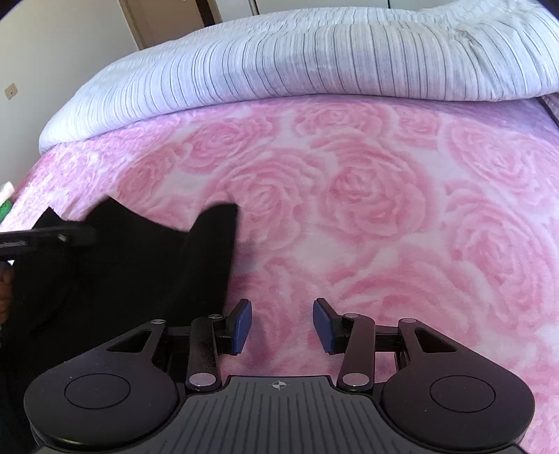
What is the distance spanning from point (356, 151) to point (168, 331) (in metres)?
0.24

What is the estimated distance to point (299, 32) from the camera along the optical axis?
0.966 feet

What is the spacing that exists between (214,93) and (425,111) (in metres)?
0.32

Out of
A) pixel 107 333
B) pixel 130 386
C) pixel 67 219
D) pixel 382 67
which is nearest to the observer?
pixel 130 386

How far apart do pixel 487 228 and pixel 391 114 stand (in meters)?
0.19

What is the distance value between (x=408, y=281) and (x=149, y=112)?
53.3 cm

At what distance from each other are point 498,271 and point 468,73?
0.870 ft

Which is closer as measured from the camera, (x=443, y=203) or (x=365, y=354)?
(x=365, y=354)

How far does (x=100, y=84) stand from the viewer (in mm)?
541

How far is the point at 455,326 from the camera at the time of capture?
0.13m

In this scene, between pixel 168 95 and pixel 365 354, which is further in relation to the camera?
pixel 168 95

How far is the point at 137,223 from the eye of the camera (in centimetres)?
25.8

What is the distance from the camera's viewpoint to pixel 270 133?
301mm

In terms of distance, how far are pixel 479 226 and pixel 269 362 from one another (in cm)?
19.1

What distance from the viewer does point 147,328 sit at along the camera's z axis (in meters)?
0.08

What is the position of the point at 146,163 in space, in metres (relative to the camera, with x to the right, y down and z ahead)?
(-0.200, -0.119, 0.342)

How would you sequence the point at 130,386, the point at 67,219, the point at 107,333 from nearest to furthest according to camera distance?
1. the point at 130,386
2. the point at 107,333
3. the point at 67,219

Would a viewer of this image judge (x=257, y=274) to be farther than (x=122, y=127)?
No

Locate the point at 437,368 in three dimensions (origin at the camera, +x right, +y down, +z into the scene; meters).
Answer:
(0.043, 0.034, 0.055)

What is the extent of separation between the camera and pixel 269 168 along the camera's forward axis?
0.26 metres

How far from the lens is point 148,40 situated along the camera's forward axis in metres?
1.48

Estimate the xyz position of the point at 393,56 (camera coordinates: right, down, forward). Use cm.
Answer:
(14.6, -24.0, 24.7)

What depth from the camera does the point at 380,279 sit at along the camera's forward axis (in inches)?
6.47
